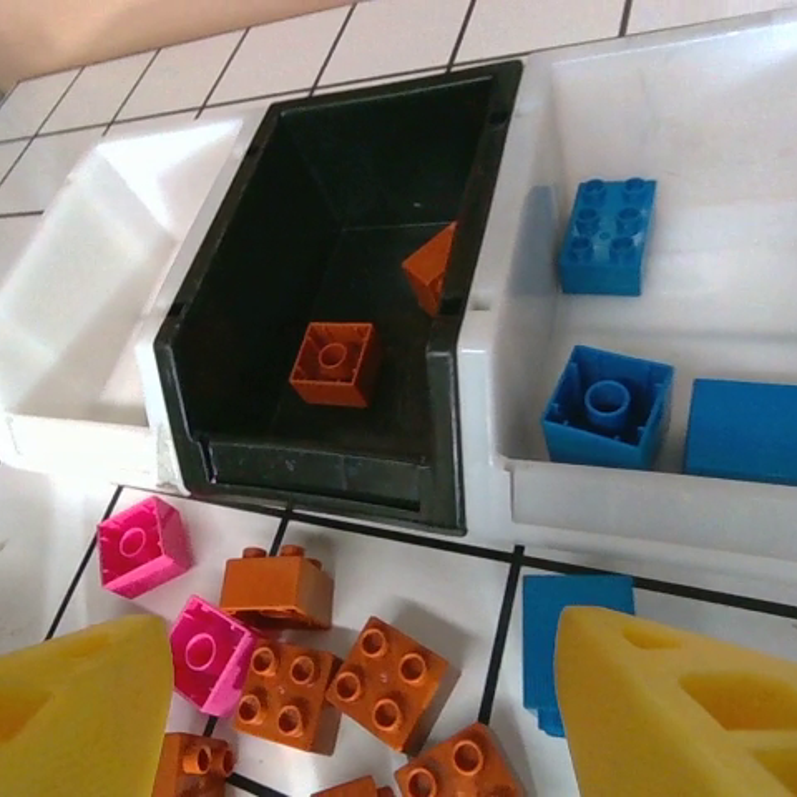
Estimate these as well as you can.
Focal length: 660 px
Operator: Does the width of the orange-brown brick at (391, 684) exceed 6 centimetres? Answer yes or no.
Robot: No.
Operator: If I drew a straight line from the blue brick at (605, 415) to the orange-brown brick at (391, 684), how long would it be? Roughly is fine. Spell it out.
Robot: Eleven centimetres.
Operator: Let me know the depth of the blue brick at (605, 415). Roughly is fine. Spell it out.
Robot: Twenty-one centimetres.
